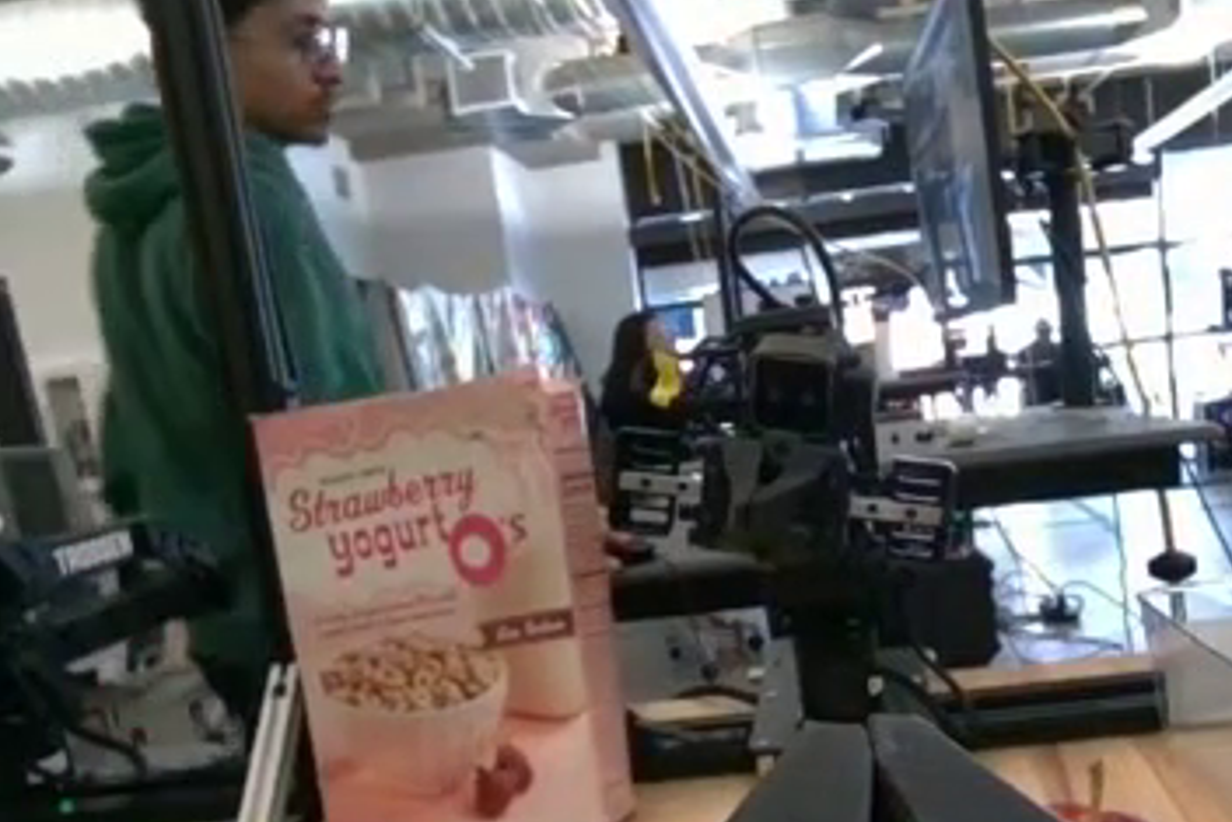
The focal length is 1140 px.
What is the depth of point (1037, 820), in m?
0.081
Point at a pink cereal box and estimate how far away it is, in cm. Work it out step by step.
Position in the image: (432, 487)
Edges: (295, 650), (606, 597)
Size in the image = √((606 − 295)² + (650 − 597)²) = 315 px
True size ≈ 19.9 cm
Depth = focal length × true size ÷ size in the image = 1140 × 19.9 ÷ 315 = 72.0 cm
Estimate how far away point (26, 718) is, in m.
0.800
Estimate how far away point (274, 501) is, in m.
0.691
